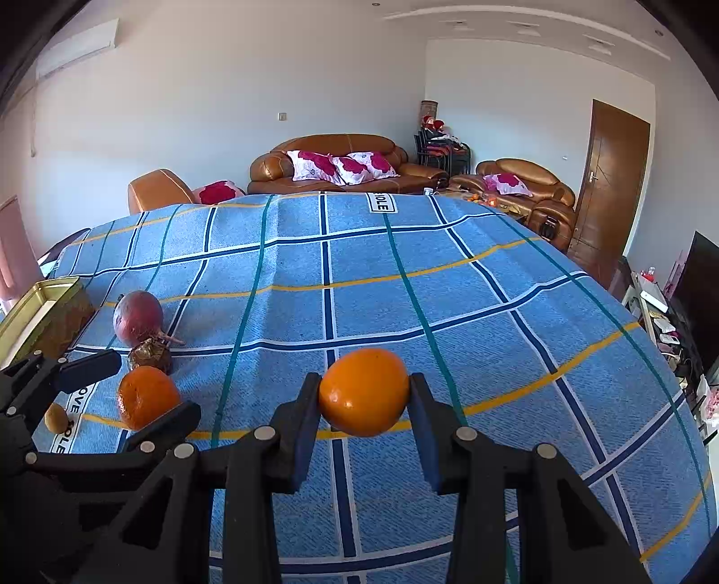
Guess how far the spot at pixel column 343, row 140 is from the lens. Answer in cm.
261.6cm
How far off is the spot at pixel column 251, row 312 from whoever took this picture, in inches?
9.4in
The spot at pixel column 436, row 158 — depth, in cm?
325.3cm
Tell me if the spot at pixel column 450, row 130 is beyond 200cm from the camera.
yep
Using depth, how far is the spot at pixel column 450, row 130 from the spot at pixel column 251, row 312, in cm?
439.1cm
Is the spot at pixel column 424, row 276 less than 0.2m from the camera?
nope
